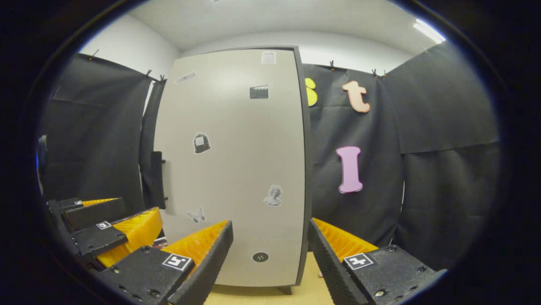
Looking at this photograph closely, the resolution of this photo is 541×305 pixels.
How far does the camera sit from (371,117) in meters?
0.836

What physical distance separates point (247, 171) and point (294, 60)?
33.4 centimetres

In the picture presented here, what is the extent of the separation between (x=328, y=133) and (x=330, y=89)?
36.1 cm

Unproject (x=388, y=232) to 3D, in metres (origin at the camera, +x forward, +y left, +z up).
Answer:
(0.739, -0.862, -0.631)

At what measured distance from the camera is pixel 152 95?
2.627 ft

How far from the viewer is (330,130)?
870mm

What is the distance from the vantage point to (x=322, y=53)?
94.0 centimetres

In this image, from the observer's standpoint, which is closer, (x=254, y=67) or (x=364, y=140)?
(x=254, y=67)

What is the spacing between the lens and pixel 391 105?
82.6 cm

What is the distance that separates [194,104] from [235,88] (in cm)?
9.7

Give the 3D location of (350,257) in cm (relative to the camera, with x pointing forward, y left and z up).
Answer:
(6.4, -4.9, -7.0)

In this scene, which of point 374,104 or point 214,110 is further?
point 374,104

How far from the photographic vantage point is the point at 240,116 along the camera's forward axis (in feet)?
1.002

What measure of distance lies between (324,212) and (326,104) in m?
0.749

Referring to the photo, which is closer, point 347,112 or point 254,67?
point 254,67

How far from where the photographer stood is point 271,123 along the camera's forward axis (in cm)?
31.0

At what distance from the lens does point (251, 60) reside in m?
0.325
